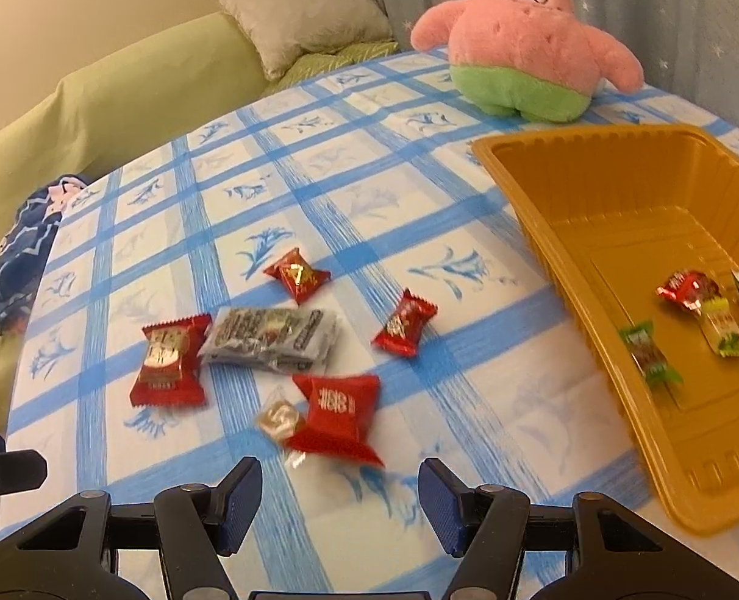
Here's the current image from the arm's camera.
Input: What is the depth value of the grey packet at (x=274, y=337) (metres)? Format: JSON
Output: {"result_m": 0.271}
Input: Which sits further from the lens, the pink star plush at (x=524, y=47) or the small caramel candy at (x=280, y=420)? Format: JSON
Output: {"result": "pink star plush"}
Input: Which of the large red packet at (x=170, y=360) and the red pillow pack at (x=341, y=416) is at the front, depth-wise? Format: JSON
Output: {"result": "red pillow pack"}
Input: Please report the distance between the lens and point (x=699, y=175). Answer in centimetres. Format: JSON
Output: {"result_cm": 29.3}
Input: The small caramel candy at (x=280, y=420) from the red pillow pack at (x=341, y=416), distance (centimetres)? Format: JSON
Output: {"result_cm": 4.4}
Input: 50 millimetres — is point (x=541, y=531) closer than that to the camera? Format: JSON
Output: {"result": false}
